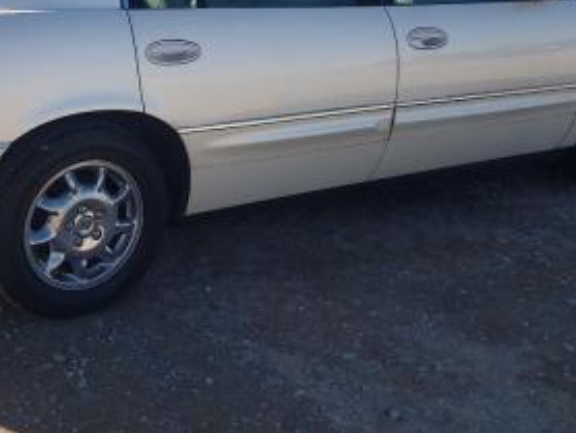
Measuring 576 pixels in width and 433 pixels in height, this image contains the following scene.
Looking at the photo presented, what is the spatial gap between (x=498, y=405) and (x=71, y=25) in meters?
1.90

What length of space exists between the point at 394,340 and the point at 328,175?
2.61ft

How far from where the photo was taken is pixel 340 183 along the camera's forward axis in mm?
4616

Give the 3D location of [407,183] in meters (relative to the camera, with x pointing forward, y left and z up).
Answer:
(5.30, -0.57, 0.16)

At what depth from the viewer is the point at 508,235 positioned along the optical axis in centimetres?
508

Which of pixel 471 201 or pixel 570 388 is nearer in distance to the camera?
pixel 570 388

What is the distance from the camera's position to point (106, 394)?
3.54 meters

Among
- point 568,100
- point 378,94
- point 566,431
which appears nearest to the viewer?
point 566,431

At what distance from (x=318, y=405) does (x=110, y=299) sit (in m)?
0.91

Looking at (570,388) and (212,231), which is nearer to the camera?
(570,388)

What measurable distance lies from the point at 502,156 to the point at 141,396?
7.73ft

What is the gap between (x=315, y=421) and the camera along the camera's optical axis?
352 centimetres

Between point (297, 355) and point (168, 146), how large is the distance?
2.90ft

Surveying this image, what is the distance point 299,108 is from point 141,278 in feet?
2.99

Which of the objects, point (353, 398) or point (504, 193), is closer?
point (353, 398)

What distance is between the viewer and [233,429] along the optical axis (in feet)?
11.3

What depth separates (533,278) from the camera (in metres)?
4.67

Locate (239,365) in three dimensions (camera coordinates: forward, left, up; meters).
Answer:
(3.78, 0.17, -0.51)

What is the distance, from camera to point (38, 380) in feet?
11.7

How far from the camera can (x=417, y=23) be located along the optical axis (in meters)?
4.57

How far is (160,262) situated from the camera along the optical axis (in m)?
4.51

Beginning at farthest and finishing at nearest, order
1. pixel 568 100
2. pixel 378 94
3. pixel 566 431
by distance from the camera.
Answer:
pixel 568 100 → pixel 378 94 → pixel 566 431

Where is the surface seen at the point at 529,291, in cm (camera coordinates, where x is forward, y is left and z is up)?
(456, -96, -29)
